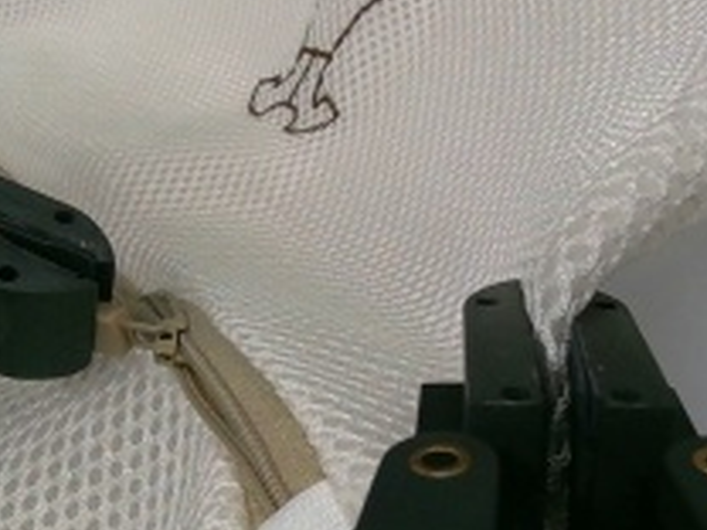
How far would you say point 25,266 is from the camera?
129mm

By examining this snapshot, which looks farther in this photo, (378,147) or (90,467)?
(378,147)

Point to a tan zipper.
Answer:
[239,405]

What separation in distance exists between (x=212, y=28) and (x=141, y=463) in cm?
18.5

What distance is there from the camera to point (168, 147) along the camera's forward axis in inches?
9.56

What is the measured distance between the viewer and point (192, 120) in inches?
9.83

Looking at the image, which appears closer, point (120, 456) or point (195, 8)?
point (120, 456)

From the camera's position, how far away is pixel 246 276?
0.195 meters

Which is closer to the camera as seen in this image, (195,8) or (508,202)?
(508,202)

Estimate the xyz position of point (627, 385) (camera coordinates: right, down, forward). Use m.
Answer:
(0.029, 0.013, 0.075)

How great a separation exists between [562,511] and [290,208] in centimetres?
14.6

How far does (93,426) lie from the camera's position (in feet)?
0.440

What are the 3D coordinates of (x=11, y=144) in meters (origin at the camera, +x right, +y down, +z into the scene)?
(-0.114, -0.040, 0.278)

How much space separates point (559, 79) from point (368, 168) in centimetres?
5.8

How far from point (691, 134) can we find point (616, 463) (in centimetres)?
5.0

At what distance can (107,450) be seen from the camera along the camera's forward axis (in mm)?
128

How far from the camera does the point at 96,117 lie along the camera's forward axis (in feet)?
0.885

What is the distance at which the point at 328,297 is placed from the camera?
188 mm
